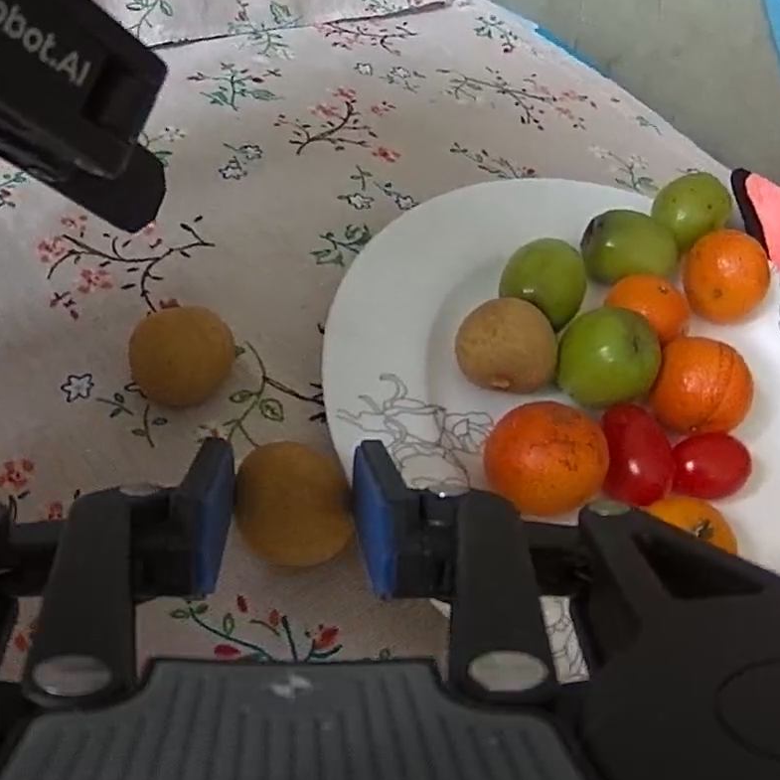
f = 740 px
### A puck slides from the brown fruit at (180, 349) horizontally toward the right border of the image. Will it go over the image's central vertical line?
Yes.

### Told to pick the object farther right in the photo, which should the robot choose: the red cherry tomato at (709, 460) or the brown fruit at (180, 349)?
The red cherry tomato.

